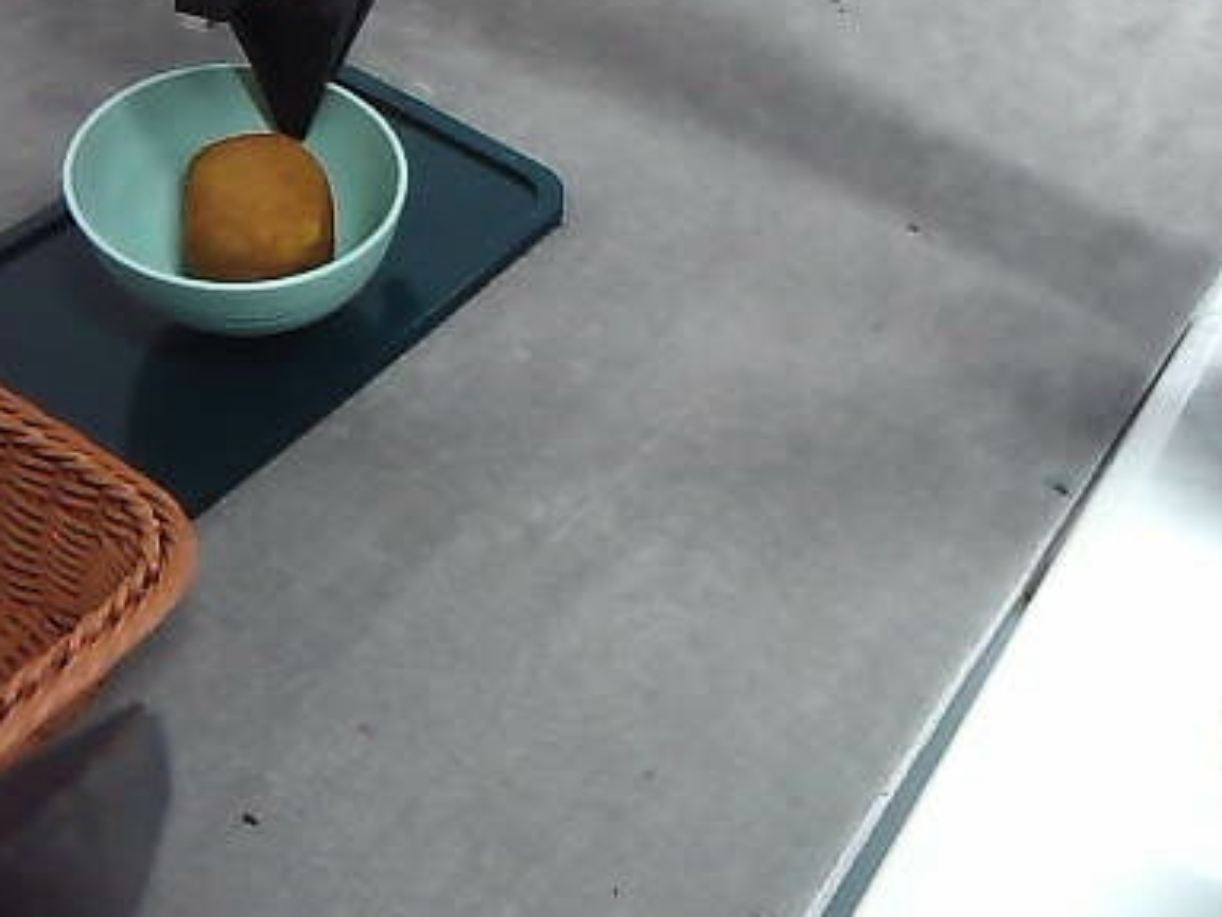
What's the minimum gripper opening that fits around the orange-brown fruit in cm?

approximately 5.4 cm

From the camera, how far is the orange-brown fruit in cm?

approximately 53.6 cm

